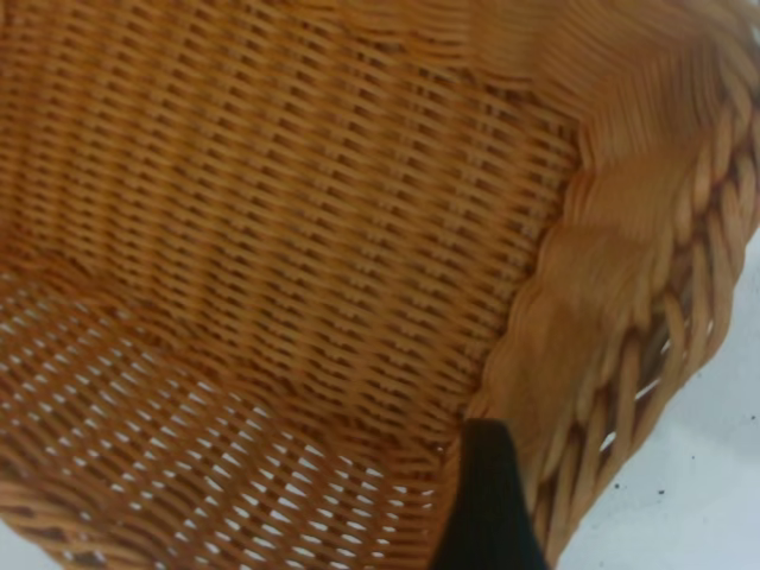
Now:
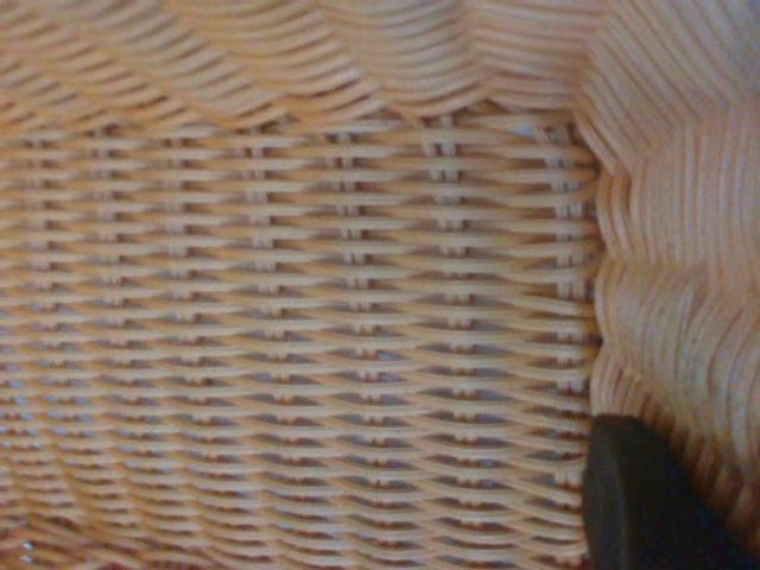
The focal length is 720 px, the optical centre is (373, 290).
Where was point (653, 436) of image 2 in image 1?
on the gripper
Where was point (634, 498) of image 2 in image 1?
on the gripper
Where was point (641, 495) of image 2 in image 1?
on the gripper
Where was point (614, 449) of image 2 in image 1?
on the gripper
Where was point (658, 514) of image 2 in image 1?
on the gripper
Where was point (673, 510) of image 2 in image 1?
on the gripper
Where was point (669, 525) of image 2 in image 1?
on the gripper
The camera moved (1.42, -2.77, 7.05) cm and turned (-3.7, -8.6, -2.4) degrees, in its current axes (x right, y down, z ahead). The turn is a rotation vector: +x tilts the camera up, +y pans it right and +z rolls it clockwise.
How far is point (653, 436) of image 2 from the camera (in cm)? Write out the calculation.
Same point in image 1: it moves with the camera, so can't triangulate
Depth ≈ 11.6 cm
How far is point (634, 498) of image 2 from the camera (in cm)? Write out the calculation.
Same point in image 1: it moves with the camera, so can't triangulate
Depth ≈ 9.8 cm
